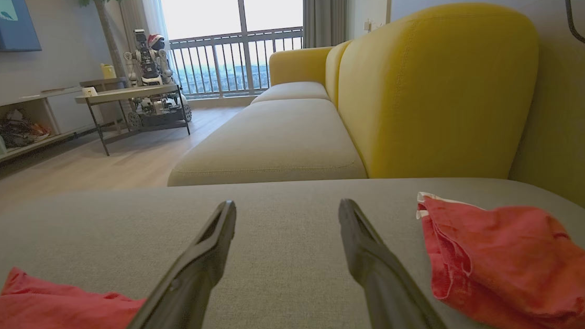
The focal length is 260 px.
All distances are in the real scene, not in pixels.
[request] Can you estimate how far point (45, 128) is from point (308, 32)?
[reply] 3.11 m
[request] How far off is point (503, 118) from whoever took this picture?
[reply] 0.56 m
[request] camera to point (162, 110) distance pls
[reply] 2.95 m
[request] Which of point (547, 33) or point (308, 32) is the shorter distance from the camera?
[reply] Point (547, 33)
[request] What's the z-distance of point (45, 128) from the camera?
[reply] 2.13 m
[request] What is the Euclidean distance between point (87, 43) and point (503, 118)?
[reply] 3.78 m
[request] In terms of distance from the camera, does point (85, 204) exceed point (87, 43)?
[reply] Nope
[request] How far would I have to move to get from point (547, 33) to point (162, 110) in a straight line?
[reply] 3.17 m
